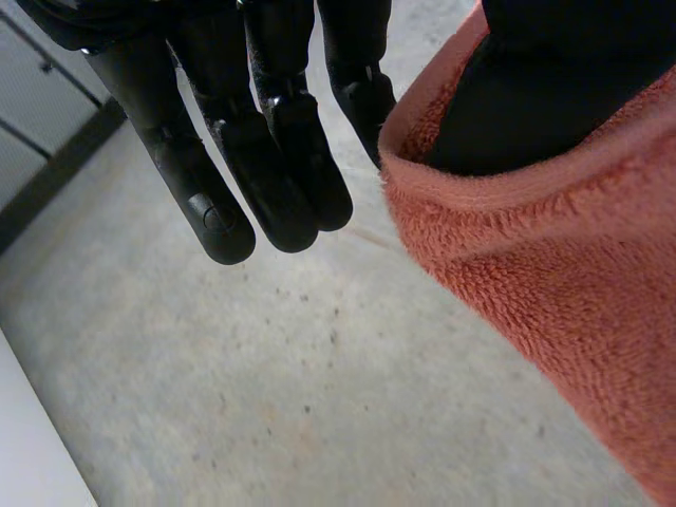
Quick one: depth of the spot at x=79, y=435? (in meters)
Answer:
0.699 metres.
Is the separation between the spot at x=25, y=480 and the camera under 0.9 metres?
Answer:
Yes.
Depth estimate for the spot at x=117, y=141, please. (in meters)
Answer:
1.175 metres.
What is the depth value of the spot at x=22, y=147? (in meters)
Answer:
1.106 metres.
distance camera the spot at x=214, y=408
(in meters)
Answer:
0.622 metres.
